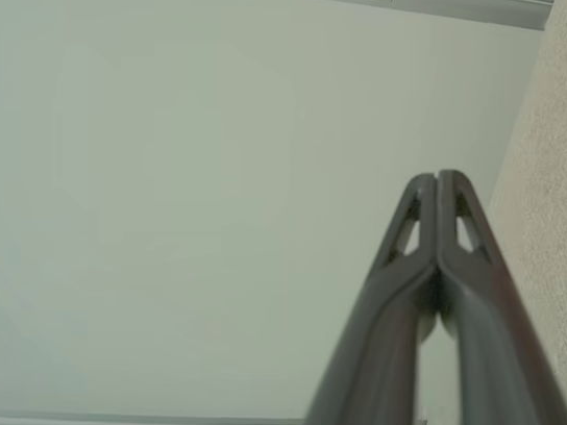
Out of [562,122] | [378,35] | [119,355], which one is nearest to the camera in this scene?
[562,122]

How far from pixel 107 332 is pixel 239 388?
0.26 m

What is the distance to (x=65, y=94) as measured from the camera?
75.7cm

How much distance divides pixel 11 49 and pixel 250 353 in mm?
622

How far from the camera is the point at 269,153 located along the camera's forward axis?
0.78 m

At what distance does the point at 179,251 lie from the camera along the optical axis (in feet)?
2.93

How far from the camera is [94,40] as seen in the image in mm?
712

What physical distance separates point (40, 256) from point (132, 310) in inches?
6.54

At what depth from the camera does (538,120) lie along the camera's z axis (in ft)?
1.11

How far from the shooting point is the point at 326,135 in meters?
0.76

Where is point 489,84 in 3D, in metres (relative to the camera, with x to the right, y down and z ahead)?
(0.290, -0.181, 0.678)

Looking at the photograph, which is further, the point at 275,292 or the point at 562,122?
the point at 275,292

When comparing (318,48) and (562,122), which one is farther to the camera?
(318,48)

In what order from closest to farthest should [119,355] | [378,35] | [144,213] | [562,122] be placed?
[562,122]
[378,35]
[144,213]
[119,355]

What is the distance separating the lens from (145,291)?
3.099 ft

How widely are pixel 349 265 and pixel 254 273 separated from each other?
0.16 metres

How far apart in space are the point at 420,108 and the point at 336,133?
0.428ft

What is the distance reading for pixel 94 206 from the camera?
2.812 feet

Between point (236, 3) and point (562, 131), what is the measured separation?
494 millimetres

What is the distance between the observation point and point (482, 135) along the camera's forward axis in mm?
728

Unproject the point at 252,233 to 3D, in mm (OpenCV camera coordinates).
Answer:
(-45, 32, 866)

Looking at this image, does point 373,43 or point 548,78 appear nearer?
point 548,78

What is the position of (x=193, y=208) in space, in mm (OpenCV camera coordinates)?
(-132, -8, 848)
